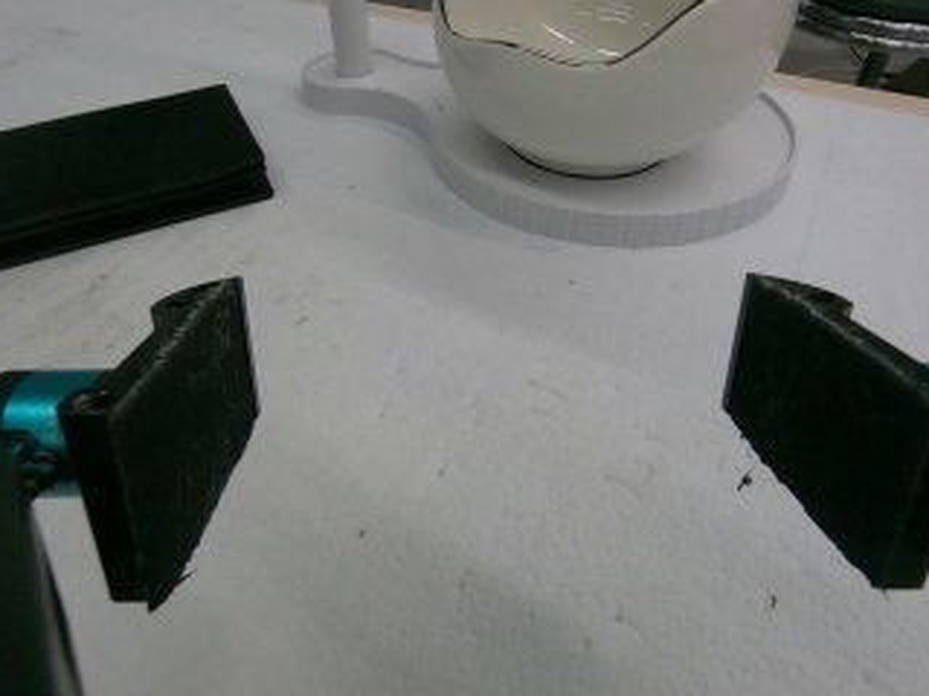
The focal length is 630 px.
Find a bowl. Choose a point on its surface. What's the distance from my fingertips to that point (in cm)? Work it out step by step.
Where the fingertips would meet: pixel (490, 384), depth ≈ 11.2 cm
Bowl: pixel (611, 73), depth ≈ 20.3 cm
Ahead = object depth - fingertip depth = 20.3 - 11.2 = 9.1 cm
Right of the fingertips ≈ 4.6 cm
Down from the fingertips ≈ -9.5 cm
Straight-line distance = sqrt(ahead^2 + right^2 + down^2) = sqrt(9.1^2 + 4.6^2 + (-9.5)^2) = 13.9 cm
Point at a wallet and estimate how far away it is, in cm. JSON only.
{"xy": [27, 187], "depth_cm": 26.3}
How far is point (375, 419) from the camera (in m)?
0.192
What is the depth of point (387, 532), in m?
0.165
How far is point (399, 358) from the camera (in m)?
0.209
